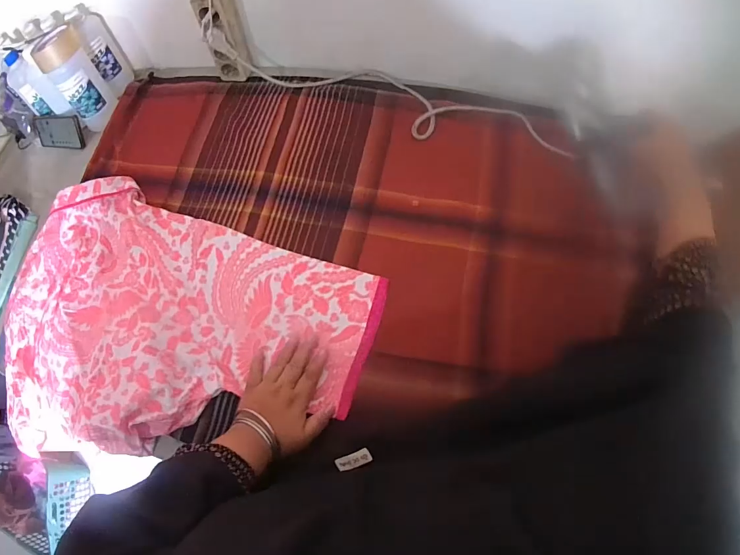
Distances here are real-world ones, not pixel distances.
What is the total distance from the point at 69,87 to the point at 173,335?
1.637 ft

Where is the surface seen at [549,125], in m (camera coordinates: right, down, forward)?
(0.285, -0.238, 0.562)

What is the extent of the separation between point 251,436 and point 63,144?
71.3 cm

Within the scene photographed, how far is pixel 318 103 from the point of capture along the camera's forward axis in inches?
24.34

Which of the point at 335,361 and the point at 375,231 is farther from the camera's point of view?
the point at 375,231

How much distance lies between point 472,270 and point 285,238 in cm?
25.8

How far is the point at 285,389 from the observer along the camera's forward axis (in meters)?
0.466

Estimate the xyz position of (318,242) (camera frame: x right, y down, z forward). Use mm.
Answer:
(-70, -47, 545)

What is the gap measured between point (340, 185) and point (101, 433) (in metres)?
0.474

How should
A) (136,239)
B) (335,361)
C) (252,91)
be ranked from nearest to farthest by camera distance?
(335,361), (136,239), (252,91)

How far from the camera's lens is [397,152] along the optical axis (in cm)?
58.8

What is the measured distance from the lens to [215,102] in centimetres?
63.7

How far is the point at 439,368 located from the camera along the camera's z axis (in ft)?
1.585

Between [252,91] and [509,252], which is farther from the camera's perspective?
[252,91]

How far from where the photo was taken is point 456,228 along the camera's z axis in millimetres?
556

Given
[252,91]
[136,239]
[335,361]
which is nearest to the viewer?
[335,361]

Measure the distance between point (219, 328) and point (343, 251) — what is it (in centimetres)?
19.5

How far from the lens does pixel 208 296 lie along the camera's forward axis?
0.525 m

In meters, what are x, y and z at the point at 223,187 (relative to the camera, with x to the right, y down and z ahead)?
(-0.225, -0.138, 0.585)

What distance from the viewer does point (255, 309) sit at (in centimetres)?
51.7

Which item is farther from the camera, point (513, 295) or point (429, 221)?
point (429, 221)

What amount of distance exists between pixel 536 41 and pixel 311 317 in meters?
0.527

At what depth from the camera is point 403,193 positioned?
566mm
